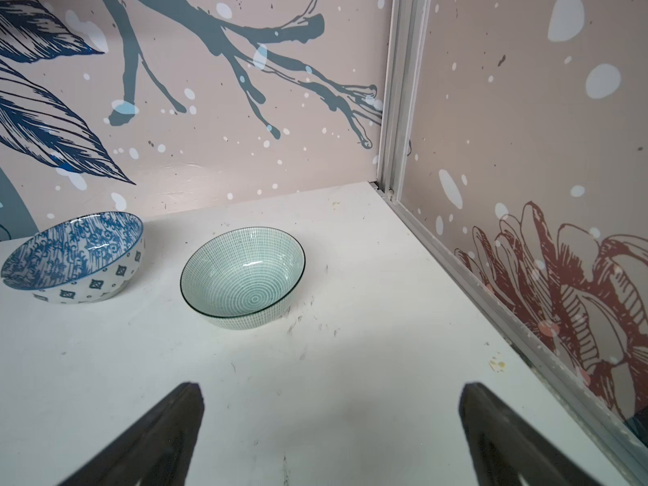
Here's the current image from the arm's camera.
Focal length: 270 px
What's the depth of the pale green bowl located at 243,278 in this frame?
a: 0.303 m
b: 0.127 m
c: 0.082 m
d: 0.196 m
a: 0.303 m
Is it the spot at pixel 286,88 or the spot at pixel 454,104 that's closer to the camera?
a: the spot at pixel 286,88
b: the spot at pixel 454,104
b: the spot at pixel 454,104
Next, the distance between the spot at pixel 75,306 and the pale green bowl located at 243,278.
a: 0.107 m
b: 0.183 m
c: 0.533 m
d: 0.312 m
b: 0.183 m
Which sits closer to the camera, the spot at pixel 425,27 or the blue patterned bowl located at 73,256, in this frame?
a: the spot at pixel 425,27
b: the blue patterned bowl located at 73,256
b: the blue patterned bowl located at 73,256
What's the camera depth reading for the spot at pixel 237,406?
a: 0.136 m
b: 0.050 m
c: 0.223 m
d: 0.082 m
c: 0.223 m
